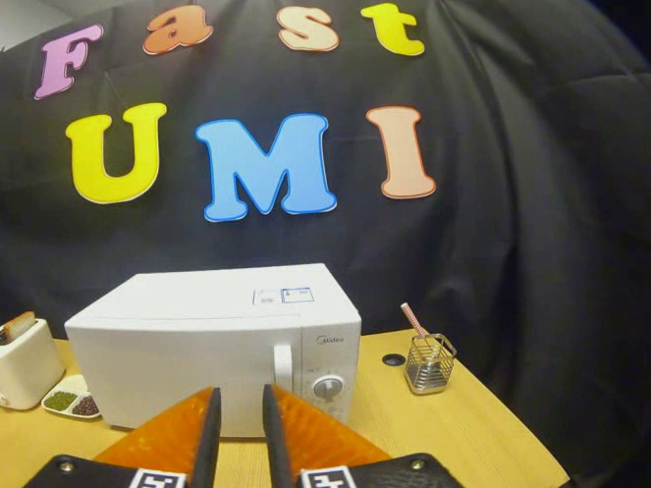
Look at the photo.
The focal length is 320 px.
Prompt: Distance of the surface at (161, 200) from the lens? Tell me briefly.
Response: I'd say 76.7 centimeters.

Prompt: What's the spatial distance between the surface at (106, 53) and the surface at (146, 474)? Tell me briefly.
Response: Roughly 119.4 centimeters in a straight line.

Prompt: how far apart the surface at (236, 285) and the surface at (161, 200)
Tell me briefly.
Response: 42.7 centimeters or so.

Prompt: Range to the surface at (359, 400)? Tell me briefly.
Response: About 52.0 centimeters from the camera.

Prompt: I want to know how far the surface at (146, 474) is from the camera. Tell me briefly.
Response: Close to 5.7 centimeters.

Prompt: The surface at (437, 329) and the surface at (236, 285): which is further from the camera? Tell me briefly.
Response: The surface at (437, 329) sits farther back.

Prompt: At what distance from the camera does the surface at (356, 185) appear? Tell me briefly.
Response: I'd say 84.6 centimeters.

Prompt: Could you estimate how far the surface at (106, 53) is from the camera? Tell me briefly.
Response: I'd estimate 68.4 centimeters.

